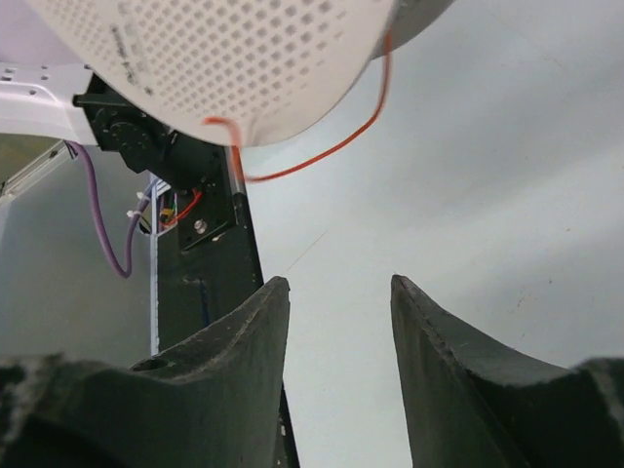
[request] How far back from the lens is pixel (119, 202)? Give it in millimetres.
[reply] 584 millimetres.
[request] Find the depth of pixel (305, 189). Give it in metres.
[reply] 0.413 metres.
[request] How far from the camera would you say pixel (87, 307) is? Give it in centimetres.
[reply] 50.8 centimetres.
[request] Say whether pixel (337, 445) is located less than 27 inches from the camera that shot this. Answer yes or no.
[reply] Yes.
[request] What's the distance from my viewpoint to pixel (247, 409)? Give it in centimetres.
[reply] 8.3 centimetres.
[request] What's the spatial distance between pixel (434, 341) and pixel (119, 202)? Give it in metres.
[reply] 0.578 metres.
